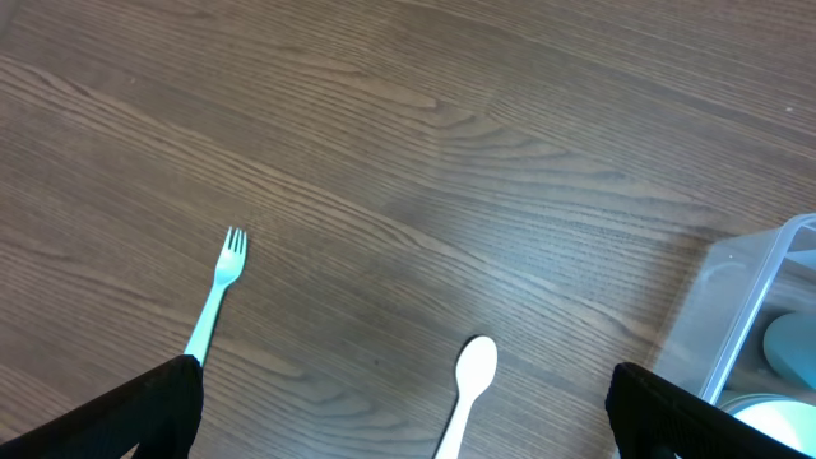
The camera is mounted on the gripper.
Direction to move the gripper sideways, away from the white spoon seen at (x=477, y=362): left.
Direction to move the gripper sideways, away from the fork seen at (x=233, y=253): right.
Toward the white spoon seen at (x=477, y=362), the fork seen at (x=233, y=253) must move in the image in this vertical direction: down.
